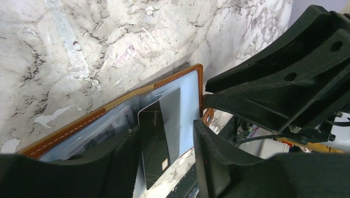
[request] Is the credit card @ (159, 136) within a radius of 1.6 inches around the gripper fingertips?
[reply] Yes.
